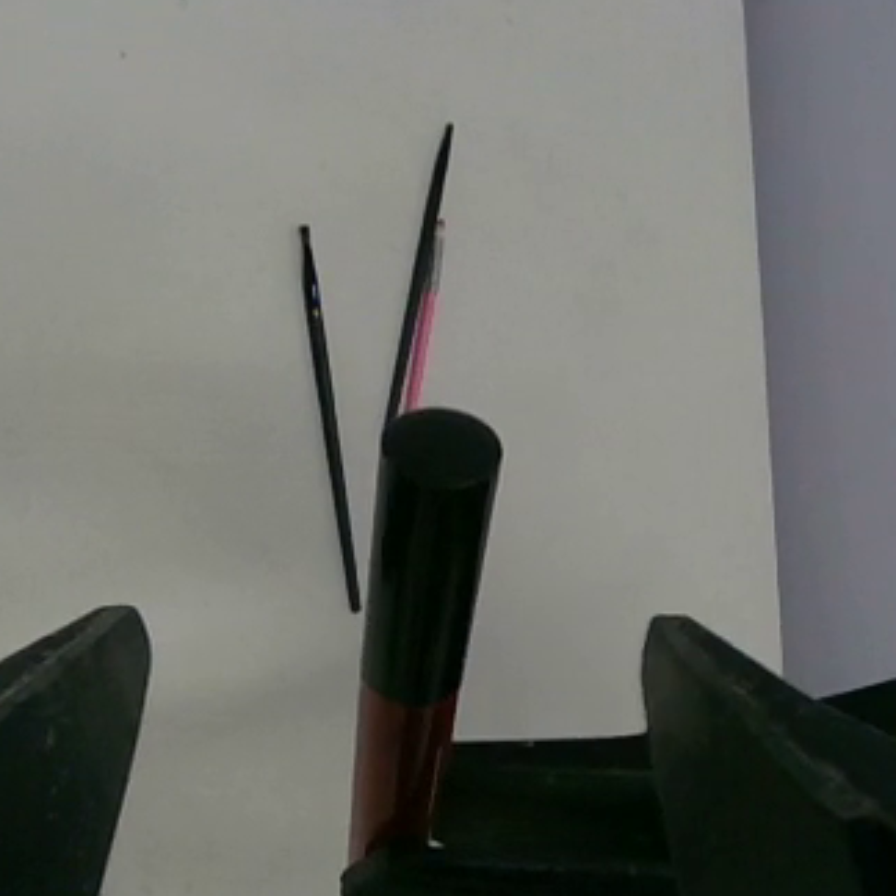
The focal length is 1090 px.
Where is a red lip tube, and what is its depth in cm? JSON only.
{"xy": [441, 452], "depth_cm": 11.0}
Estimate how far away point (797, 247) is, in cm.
80.5
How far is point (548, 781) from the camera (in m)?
0.165
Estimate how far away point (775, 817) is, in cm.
9.5
